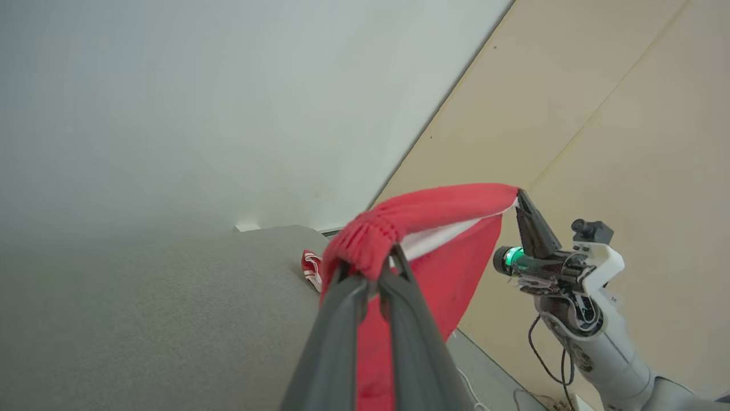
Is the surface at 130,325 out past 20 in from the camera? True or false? False
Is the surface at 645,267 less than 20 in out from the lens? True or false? False
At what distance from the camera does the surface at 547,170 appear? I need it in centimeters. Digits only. 85.5
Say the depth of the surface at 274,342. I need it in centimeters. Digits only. 37.5
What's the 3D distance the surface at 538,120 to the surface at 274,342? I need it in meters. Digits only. 0.935
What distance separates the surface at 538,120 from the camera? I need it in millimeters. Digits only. 862
